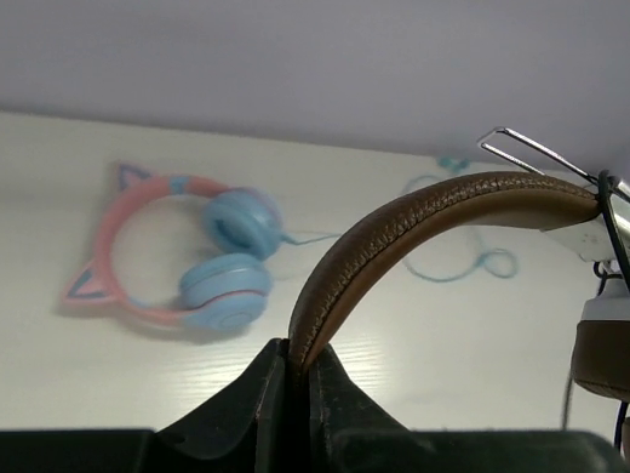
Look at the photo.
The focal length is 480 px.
[request] If the image is read out row by row starting from the top, is the headphones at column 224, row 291 reached before the brown headband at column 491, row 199?
Options: no | yes
[reply] no
[request] To crop this photo so the headphones stays in but the brown headband is cut off, which side should I trim from, left or right?
Options: right | left
[reply] right
[request] If a laser pointer held at the brown headband put its dot on the headphones, in which direction across the image was it shining, right or left?
Options: left | right
[reply] left
[request] With fake shallow focus locked on the nearest part of the scene, which of the headphones or the brown headband would look crisper?
Options: the brown headband | the headphones
[reply] the brown headband
